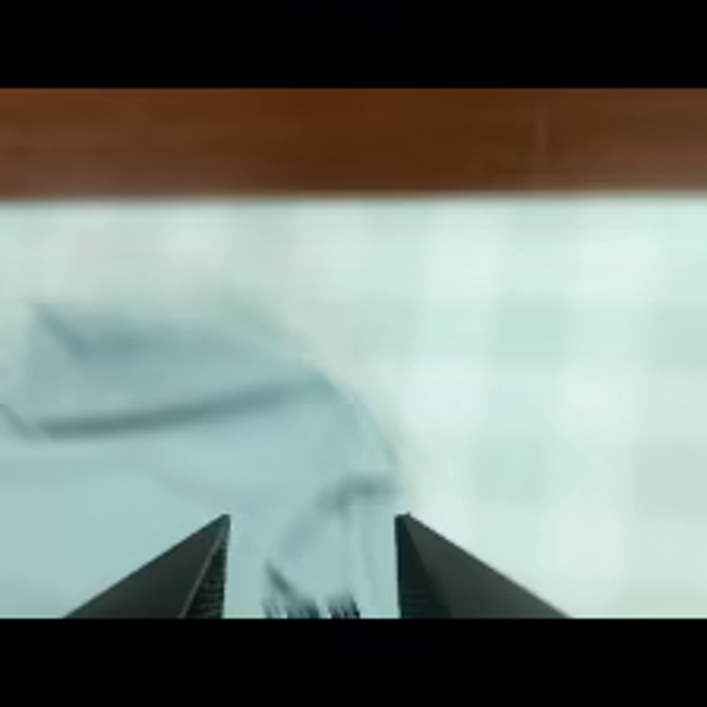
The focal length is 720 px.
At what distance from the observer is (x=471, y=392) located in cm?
39.9

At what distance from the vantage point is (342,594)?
0.400 meters

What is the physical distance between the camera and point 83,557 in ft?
1.419

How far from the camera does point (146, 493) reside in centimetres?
42.9

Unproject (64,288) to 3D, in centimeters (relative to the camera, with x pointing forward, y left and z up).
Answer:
(45.9, 15.4, 6.6)

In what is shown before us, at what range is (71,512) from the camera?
43.7cm

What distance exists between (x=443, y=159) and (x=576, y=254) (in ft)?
0.305

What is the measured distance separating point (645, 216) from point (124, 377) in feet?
1.022

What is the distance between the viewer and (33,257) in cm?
46.6

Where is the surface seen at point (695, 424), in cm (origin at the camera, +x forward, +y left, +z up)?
(37.5, -20.1, -1.6)

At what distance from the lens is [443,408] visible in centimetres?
40.1

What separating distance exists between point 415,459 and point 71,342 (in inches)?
8.84

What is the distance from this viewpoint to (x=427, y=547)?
0.169 metres

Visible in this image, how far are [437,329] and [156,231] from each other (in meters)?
0.185

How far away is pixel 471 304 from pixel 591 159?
4.07 inches

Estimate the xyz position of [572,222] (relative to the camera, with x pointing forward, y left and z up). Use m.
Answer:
(0.402, -0.148, 0.095)

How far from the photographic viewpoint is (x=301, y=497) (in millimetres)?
410

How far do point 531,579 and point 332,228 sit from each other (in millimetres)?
227
